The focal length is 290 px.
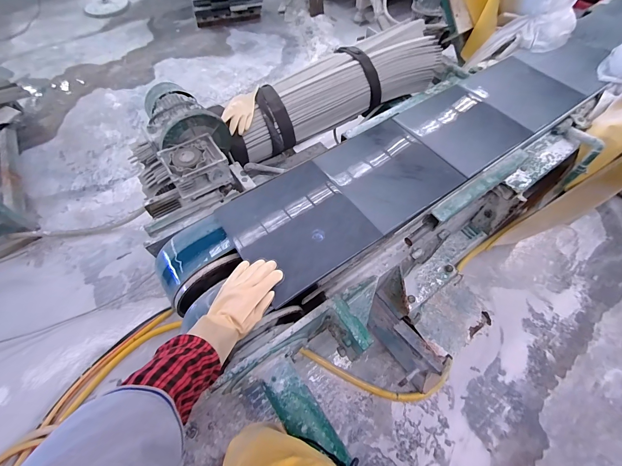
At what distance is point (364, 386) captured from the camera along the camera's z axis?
3.930ft

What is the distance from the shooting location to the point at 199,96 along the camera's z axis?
2036 mm

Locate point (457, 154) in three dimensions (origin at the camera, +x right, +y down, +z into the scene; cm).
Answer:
(45.6, -24.4, 89.3)

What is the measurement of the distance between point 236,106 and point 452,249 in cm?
94.4

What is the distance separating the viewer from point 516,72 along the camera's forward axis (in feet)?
3.478

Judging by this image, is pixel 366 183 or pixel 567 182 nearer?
pixel 366 183

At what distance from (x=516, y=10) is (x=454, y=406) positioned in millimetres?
1584

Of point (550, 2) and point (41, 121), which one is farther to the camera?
point (41, 121)

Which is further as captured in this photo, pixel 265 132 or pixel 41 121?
pixel 41 121

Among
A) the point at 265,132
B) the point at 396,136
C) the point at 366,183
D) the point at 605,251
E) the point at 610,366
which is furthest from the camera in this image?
the point at 605,251

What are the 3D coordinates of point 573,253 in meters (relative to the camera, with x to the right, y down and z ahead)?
(1.425, 0.110, 1.559)

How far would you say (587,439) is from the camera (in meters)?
1.153

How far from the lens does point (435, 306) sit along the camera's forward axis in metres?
0.993

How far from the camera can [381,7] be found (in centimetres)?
221.0

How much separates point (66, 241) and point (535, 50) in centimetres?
220.3

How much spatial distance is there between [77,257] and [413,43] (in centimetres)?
174.8

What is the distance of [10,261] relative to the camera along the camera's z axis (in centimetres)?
130.2

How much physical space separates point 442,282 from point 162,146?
38.40 inches

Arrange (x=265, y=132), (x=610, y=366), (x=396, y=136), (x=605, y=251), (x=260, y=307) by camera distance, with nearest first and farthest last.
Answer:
(x=260, y=307), (x=396, y=136), (x=265, y=132), (x=610, y=366), (x=605, y=251)

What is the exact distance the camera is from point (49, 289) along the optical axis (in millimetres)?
1321

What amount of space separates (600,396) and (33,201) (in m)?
2.772

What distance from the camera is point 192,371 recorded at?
373mm

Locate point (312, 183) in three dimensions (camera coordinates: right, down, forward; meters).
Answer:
(0.003, -0.135, 0.775)
